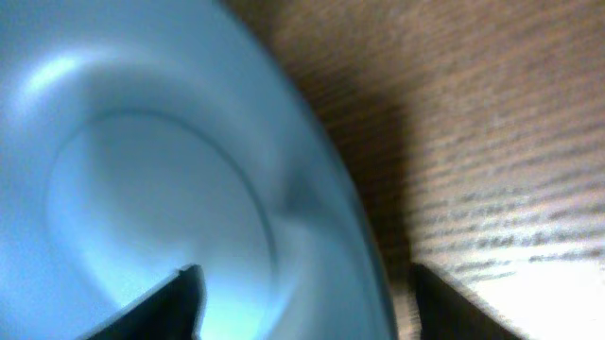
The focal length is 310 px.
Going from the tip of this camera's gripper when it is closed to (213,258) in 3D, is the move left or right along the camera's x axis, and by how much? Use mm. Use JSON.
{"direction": "left", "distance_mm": 31}

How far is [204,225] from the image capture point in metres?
0.110

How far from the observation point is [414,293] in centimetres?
8.8

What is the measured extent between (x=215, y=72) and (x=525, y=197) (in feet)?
0.328

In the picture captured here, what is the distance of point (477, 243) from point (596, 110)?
0.153 ft

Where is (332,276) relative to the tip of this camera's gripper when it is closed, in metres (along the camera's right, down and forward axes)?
(0.011, -0.001, 0.003)

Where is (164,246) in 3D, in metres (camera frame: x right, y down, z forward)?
(-0.052, 0.030, 0.118)

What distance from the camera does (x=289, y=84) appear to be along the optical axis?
0.097 m

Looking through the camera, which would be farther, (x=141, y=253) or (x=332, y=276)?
(x=141, y=253)

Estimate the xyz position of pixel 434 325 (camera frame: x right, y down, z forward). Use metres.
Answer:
(0.034, 0.039, 0.076)

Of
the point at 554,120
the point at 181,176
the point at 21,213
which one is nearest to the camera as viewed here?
the point at 554,120

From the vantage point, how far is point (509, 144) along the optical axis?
0.286 feet

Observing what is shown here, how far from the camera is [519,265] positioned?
92 mm

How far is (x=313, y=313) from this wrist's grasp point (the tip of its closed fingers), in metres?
0.016

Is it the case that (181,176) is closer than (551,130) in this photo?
No

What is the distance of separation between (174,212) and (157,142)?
2.6 centimetres

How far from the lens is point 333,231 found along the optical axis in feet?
0.309

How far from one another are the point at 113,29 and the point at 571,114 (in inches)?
5.52

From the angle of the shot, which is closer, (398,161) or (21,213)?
(398,161)

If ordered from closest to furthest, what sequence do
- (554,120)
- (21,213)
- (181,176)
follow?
(554,120)
(181,176)
(21,213)

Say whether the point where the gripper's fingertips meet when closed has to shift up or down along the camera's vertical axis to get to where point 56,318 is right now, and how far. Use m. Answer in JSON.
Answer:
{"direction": "down", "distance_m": 0.034}

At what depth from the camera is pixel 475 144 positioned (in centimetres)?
9.0

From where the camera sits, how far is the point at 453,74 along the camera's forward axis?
0.290 ft

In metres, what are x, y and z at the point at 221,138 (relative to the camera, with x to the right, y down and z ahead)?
(-0.026, -0.010, 0.101)

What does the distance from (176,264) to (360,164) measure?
0.261ft

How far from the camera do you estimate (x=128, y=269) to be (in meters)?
0.125

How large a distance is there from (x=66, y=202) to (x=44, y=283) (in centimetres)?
4.3
